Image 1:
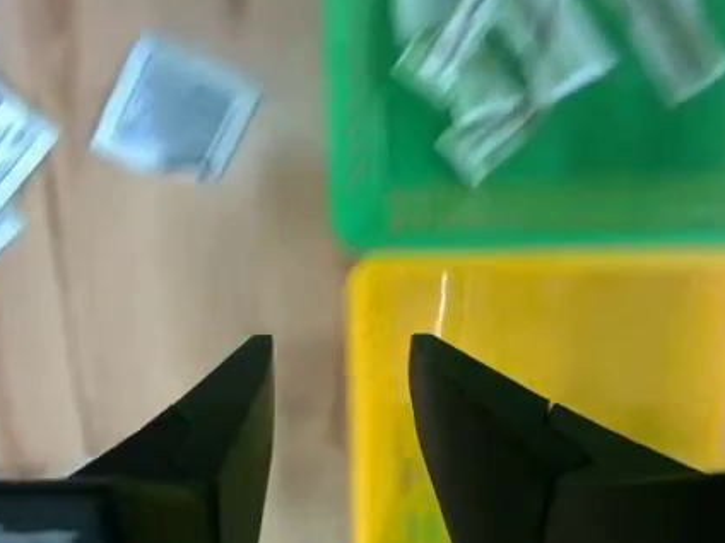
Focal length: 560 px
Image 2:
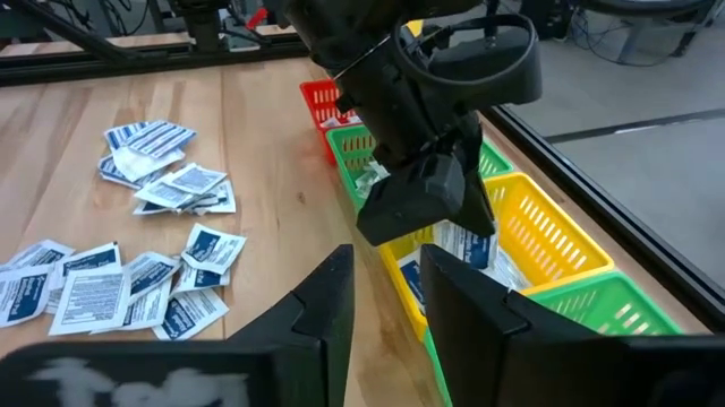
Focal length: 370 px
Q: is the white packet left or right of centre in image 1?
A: left
